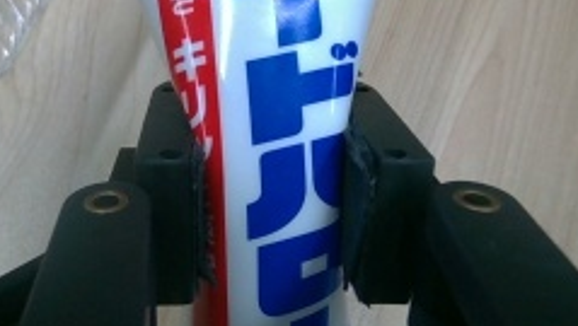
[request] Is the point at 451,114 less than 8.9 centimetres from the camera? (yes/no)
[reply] no
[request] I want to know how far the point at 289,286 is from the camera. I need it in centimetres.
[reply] 10 centimetres
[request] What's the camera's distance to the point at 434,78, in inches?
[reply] 8 inches
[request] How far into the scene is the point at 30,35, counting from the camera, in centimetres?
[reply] 18 centimetres
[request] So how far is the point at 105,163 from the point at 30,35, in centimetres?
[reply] 6 centimetres
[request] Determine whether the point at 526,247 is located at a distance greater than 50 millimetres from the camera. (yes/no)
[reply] yes
